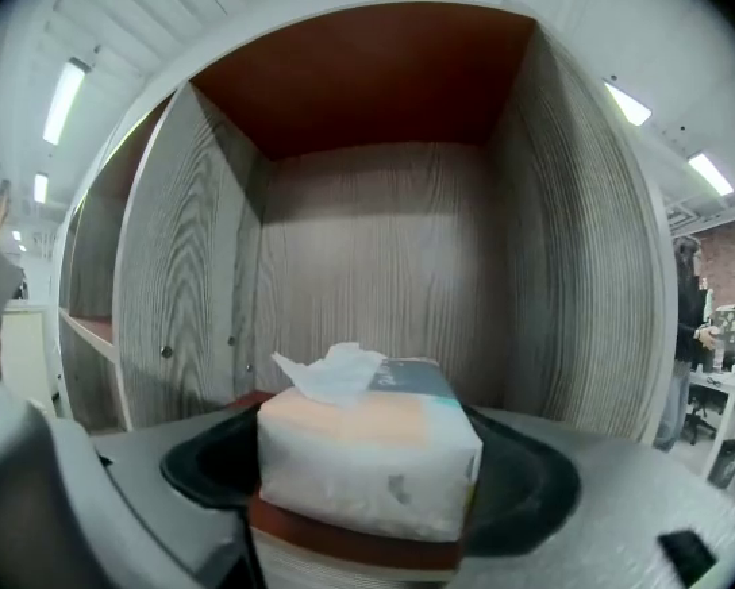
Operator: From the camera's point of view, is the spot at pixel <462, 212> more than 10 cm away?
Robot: yes
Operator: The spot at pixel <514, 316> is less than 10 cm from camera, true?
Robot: no
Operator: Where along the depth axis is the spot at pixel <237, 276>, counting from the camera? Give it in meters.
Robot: 0.176 m
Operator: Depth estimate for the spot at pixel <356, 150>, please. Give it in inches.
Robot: 7.9 in
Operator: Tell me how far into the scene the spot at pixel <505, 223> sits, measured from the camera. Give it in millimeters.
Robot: 161 mm
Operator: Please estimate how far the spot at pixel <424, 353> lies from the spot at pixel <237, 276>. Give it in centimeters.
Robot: 19.1 cm
